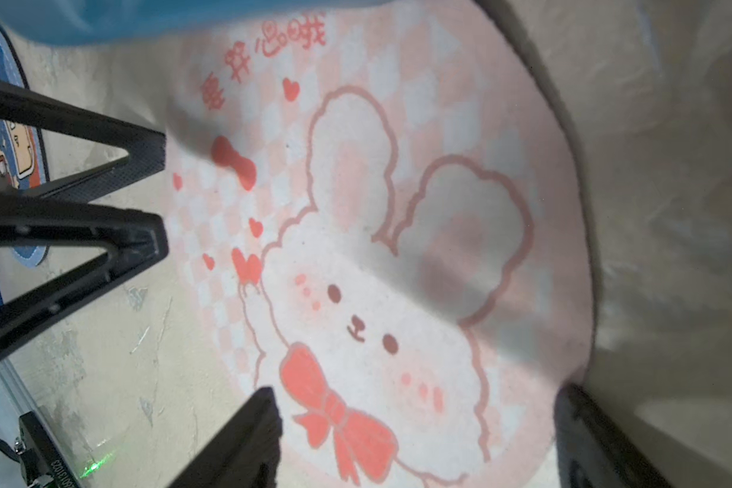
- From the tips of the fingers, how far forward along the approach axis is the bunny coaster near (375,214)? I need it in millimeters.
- 39 millimeters
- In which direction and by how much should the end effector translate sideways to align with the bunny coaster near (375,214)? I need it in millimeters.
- left: 13 millimeters
